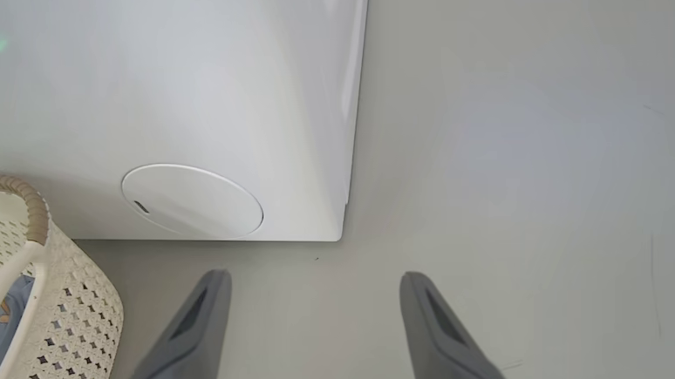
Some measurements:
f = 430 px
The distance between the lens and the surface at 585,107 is 0.411 m.
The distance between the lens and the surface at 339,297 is 0.343 m.
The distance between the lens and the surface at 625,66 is 0.431 m.
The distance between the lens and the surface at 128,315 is 0.360 m.
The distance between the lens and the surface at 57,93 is 0.224 m.
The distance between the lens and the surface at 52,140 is 0.260 m.
